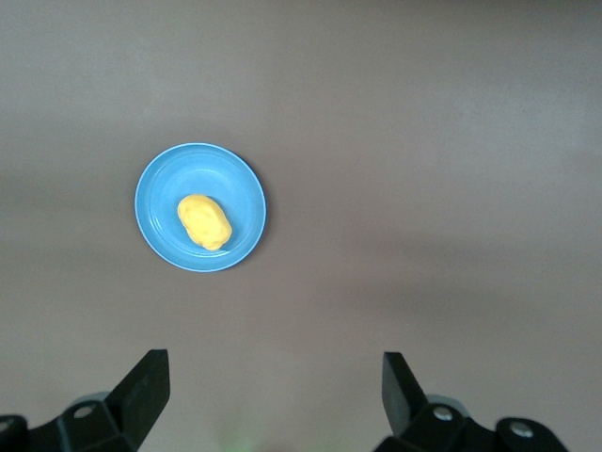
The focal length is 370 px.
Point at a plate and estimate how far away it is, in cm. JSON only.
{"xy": [191, 169], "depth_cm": 55.3}
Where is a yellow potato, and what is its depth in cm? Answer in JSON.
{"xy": [203, 218], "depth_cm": 52.7}
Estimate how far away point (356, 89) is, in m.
0.535
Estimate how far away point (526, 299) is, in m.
0.600
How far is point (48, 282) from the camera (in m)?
0.597
